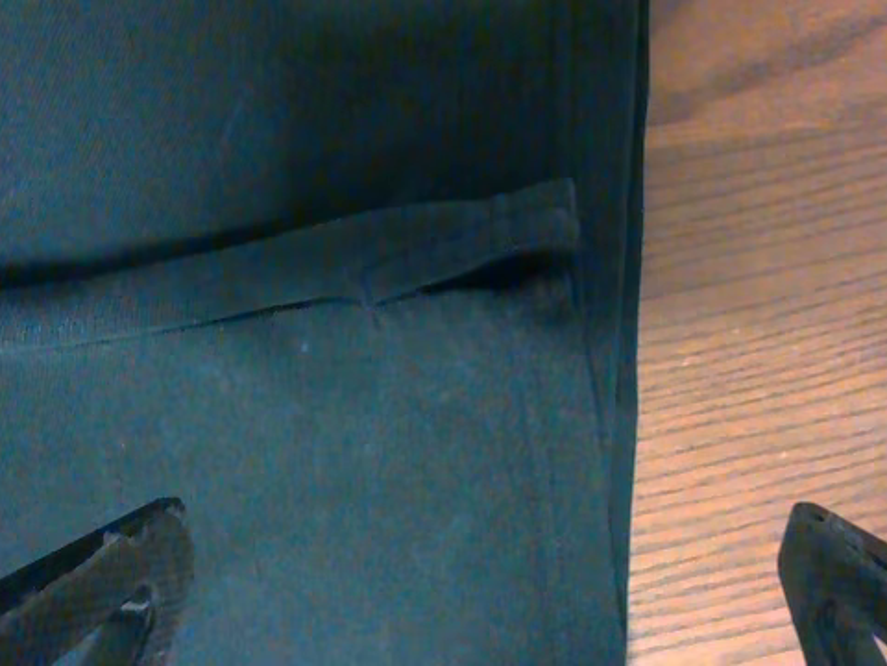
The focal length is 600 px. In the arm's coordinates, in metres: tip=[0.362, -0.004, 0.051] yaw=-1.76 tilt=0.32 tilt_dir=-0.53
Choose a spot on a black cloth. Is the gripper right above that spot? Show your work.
Black cloth: at (159, 350)
Spot straight below the gripper: (458, 435)
Offset right in the image ≈ -0.074 m
Offset up in the image ≈ 0.023 m
Image right, in the arm's axes = (cos(yaw), sin(yaw)) = (cos(-1.76), sin(-1.76)) = (-0.188, -0.982)
Image up, in the arm's axes = (-sin(yaw), cos(yaw)) = (0.982, -0.188)
Move = offset right · image right + offset up · image up = -0.074 · (-0.188, -0.982) + 0.023 · (0.982, -0.188) = (0.036, 0.068) m
Target = tip + move = (0.362, -0.004) + (0.036, 0.068) = (0.398, 0.064) m
Distance to move = √(0.036² + 0.068²) = 0.077 m
Lined up (within 0.02 m)? 0.077 ≥ 0.02, so no
